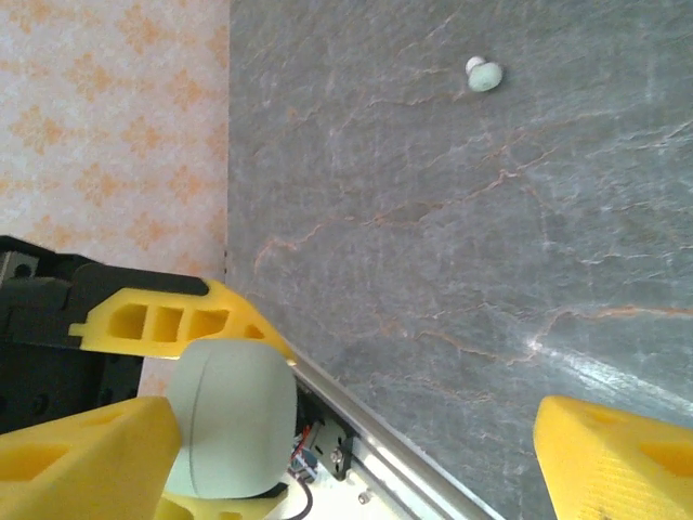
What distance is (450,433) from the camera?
0.34 metres

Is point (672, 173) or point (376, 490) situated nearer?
point (672, 173)

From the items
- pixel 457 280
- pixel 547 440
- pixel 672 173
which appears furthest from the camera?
pixel 457 280

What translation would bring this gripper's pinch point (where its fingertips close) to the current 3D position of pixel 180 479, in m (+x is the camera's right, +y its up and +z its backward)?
(-0.042, -0.019, -0.009)

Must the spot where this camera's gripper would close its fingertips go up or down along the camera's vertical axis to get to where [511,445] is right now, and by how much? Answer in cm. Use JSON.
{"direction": "down", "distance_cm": 9.7}

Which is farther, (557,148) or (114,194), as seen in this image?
(114,194)

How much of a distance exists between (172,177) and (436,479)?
0.56 meters

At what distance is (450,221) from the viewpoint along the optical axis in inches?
12.34

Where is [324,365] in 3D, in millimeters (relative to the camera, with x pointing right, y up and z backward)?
(-30, -122, -472)

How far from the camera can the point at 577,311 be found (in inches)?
9.78

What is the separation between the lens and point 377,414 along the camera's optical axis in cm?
40.8

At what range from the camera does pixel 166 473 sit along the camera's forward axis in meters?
0.09

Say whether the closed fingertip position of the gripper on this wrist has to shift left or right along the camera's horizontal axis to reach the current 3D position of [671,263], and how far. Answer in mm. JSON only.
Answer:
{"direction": "right", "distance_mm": 160}

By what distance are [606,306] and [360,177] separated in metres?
0.23

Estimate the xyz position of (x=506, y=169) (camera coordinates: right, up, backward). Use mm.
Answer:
(101, 56, -274)

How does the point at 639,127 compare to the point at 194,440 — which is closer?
the point at 194,440

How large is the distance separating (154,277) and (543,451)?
117 millimetres

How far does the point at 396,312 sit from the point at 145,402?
0.975 feet

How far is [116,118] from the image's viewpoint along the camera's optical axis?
23.20 inches

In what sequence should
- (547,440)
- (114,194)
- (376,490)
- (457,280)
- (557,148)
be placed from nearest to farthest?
(547,440) → (557,148) → (457,280) → (376,490) → (114,194)

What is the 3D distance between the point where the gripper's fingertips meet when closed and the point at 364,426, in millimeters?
360

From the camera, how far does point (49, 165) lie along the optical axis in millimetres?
556

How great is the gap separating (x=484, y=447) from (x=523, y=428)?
1.63 inches

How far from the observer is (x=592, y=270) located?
0.786ft

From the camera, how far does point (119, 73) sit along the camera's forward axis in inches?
22.73

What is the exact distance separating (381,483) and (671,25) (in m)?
0.41

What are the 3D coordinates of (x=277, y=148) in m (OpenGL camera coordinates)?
(-0.086, 0.126, -0.497)
